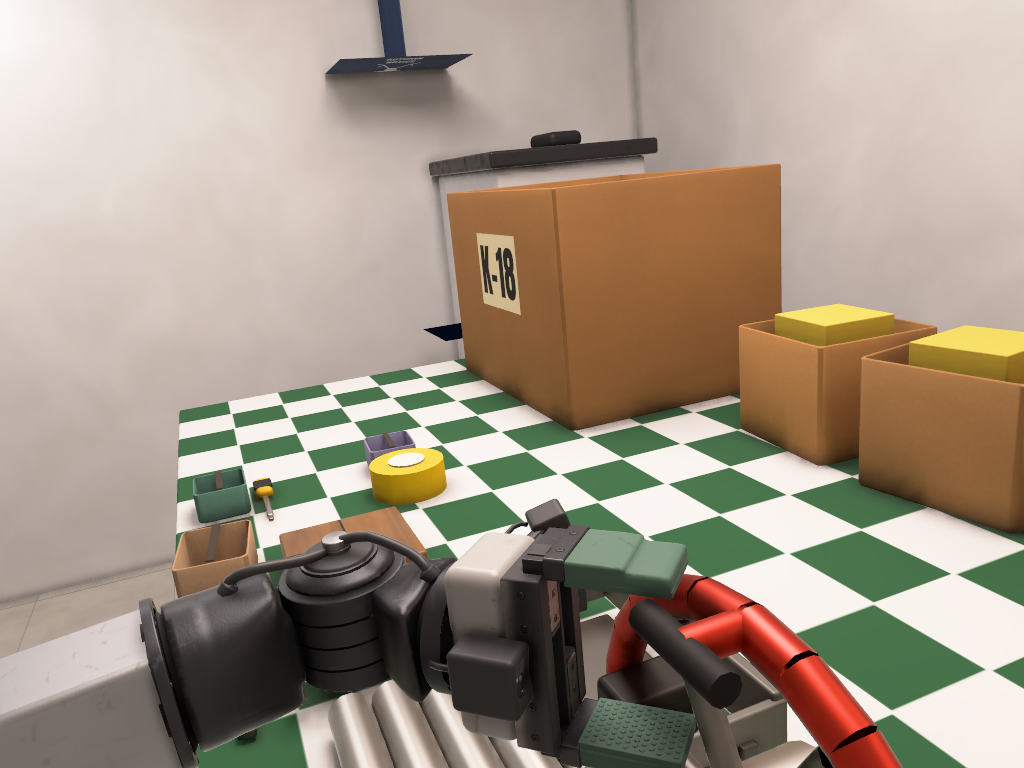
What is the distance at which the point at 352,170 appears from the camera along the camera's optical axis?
2.780 metres

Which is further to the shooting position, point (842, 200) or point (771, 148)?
point (771, 148)

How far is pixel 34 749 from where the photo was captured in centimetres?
35.9

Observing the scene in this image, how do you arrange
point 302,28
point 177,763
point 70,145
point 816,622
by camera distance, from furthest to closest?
1. point 302,28
2. point 70,145
3. point 816,622
4. point 177,763

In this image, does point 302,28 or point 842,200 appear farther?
point 302,28

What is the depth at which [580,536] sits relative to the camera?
1.285ft

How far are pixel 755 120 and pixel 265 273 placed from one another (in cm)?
172.7

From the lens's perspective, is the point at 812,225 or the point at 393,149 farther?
the point at 393,149

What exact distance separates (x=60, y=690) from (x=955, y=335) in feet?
3.604

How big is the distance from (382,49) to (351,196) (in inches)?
20.38

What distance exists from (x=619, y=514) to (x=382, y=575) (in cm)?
71.7

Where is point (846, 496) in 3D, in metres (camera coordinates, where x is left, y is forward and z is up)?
(-0.470, 1.097, -0.158)

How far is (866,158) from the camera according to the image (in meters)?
2.142

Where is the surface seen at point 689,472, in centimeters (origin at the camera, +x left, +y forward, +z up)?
(-28.0, 123.5, -14.0)

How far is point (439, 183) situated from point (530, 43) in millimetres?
632

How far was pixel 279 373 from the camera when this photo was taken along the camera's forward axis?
2829 millimetres

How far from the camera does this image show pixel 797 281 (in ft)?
8.127

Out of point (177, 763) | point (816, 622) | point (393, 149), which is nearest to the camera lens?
point (177, 763)

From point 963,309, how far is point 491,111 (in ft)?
5.772

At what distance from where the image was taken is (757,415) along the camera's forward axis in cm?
134.1

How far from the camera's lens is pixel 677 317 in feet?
4.959

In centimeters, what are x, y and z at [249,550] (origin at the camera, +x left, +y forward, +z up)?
(33.1, 98.5, -21.0)

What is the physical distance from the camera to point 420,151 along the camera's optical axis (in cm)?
285.7
